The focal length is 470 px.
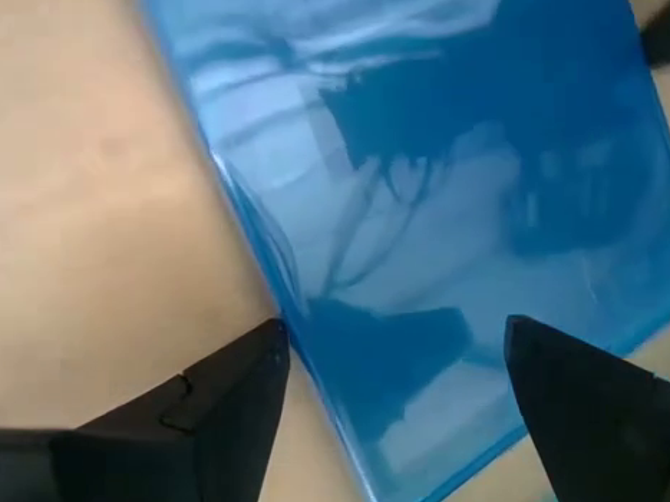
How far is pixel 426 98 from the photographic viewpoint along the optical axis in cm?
13.0

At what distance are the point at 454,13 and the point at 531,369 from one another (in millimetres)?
102

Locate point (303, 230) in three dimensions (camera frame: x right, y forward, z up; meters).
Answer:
(-0.008, 0.118, 0.005)

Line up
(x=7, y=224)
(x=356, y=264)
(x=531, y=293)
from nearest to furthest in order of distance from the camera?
1. (x=7, y=224)
2. (x=356, y=264)
3. (x=531, y=293)

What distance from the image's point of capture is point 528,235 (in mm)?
144

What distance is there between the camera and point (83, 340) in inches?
3.98

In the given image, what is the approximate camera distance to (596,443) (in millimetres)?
71

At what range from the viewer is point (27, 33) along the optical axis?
0.101 metres

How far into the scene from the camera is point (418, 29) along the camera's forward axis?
0.129 m

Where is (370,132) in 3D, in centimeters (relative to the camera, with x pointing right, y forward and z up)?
(1.0, 12.4, 3.1)

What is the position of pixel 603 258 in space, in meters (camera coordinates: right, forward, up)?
(0.092, 0.157, -0.003)

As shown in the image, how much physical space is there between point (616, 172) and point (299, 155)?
115 millimetres

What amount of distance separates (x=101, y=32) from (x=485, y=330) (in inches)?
5.02

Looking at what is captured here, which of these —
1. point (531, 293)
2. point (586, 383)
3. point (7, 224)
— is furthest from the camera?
point (531, 293)

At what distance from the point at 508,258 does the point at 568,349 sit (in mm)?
62

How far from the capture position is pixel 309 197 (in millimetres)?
118

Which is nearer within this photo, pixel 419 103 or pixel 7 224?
pixel 7 224

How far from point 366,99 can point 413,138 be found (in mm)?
17

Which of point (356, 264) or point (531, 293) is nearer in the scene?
point (356, 264)

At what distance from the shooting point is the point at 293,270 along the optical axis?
0.383 feet

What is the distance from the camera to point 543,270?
0.147 m

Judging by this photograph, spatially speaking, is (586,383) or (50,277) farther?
(50,277)
